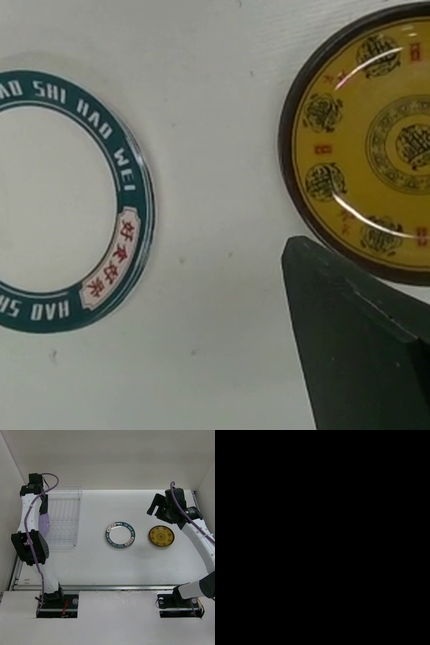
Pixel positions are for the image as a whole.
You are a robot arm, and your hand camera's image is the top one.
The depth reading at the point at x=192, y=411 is 16.1 inches.
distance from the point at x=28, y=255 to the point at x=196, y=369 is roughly 5.5 inches
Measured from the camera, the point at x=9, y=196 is 15.8 inches away.
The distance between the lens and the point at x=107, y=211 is 15.2 inches.
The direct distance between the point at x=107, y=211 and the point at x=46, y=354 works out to 5.0 inches.
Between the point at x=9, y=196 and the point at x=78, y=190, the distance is 2.1 inches.
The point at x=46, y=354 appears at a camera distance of 17.0 inches.
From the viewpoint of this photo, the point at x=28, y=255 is 15.9 inches away.
